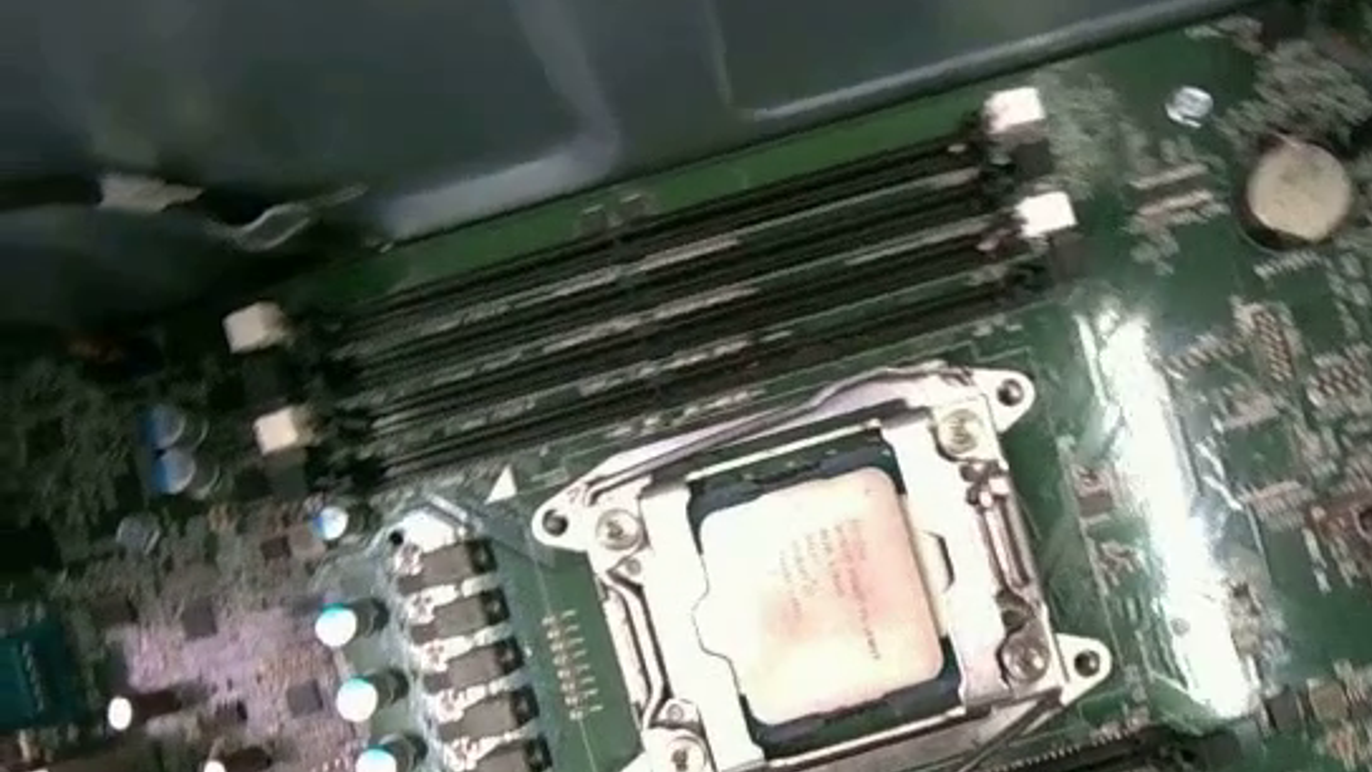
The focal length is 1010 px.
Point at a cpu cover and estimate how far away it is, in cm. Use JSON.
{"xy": [1002, 576], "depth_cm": 19.5}
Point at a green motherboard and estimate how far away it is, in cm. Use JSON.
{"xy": [1262, 548], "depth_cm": 20.1}
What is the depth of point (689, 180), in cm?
20.1
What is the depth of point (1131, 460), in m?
0.201
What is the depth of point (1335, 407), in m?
0.202
